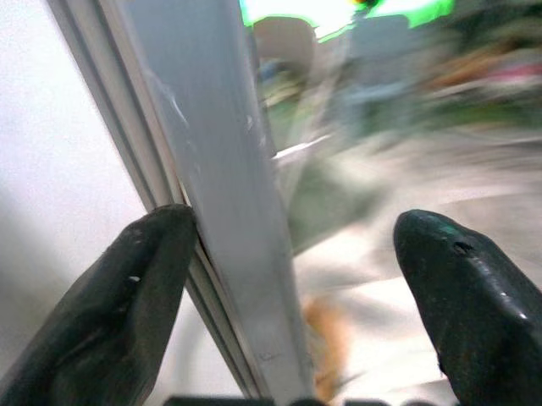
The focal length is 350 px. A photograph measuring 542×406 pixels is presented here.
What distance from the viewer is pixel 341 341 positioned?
895mm

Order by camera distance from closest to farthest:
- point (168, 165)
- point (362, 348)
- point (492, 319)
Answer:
point (492, 319), point (168, 165), point (362, 348)

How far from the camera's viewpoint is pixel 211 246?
10.3cm

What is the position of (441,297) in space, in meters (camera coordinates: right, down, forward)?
(0.038, 0.021, 0.077)

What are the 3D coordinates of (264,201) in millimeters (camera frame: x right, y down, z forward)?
(-2, 0, 102)

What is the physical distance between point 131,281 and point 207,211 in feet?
0.12

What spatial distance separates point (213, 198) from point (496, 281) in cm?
6.9

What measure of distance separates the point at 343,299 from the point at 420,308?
3.074 ft

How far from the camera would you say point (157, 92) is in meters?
0.08

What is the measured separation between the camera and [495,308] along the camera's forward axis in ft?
0.20

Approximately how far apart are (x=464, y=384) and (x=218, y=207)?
2.77 inches

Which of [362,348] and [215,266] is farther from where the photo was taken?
[362,348]

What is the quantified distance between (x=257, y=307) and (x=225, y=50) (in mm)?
87

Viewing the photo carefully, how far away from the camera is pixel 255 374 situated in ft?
0.48

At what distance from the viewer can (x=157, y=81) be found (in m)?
0.08

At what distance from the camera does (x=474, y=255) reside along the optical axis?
0.07 m

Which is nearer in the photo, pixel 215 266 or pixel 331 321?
pixel 215 266

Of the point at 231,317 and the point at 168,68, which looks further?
the point at 231,317

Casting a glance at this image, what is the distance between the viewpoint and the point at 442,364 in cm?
7.7

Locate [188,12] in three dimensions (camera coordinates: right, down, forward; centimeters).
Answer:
(-1.7, -3.9, 6.9)

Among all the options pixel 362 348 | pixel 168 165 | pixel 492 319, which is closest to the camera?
pixel 492 319

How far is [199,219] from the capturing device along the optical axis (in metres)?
0.10
